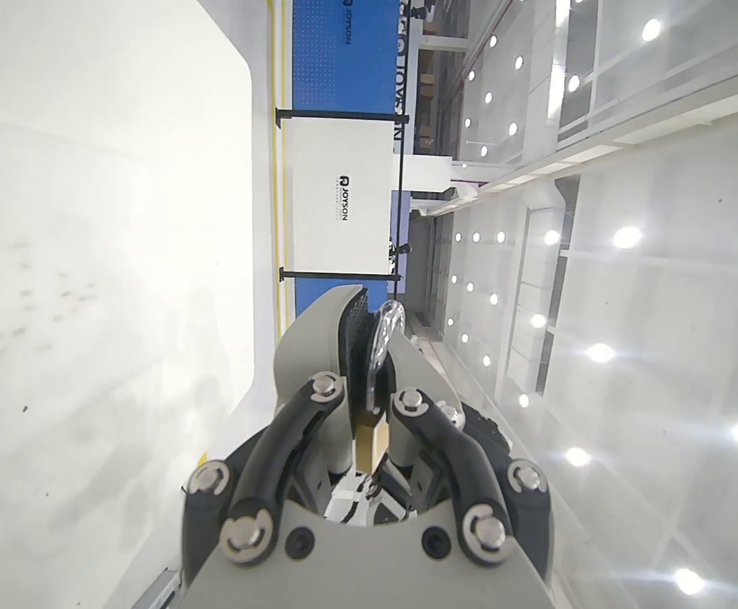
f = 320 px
**Question:** Of the steel shackle at pixel (386,332) and the surface at (484,203), which sits deeper in the scene?
**Answer:** The surface at (484,203)

**Question:** At what distance from the camera does the surface at (60,230) appear (centimeters)?
**Answer:** Roughly 22 cm

**Question:** Which is closer to the camera if you compare the surface at (524,277) and the surface at (136,589)?
**Answer:** The surface at (136,589)

**Question:** Can you measure the steel shackle at pixel (386,332) to the surface at (533,211) (centimeters)?
**Answer:** Roughly 657 cm

**Question:** Which one's further back, the surface at (533,211) or the surface at (471,502)?
**Answer:** The surface at (533,211)

**Question:** How much distance separates the camera from the surface at (706,453) (centimeters)?
**Answer:** Roughly 310 cm

